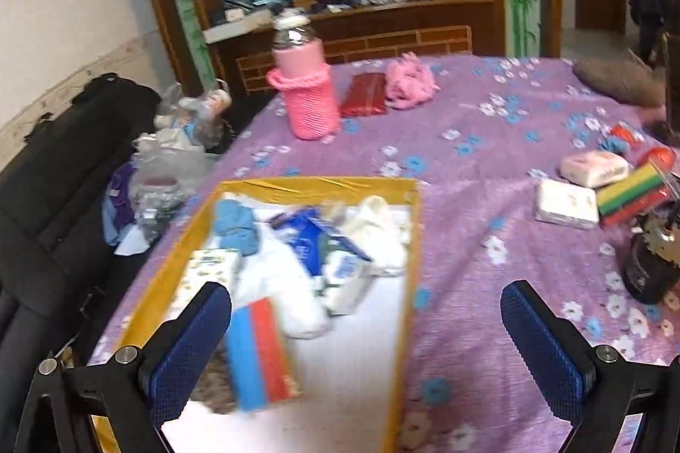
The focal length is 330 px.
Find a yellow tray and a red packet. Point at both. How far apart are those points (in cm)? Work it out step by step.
Yellow tray: at (274, 190), depth ≈ 35.4 cm
Red packet: at (365, 97), depth ≈ 54.0 cm
Offset in the image plane ≈ 18.2 cm
Depth offset = 54.0 − 35.4 = 18.6 cm
Distance = √(offset in the image plane² + depth offset²) = √(18.2² + 18.6²) = 26.0 cm
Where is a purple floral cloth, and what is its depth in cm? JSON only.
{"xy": [478, 436], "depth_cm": 15.5}
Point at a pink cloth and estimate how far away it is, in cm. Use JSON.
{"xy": [409, 86], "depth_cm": 52.7}
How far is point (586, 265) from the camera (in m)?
0.24
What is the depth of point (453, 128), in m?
0.45
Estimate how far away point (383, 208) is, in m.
0.28
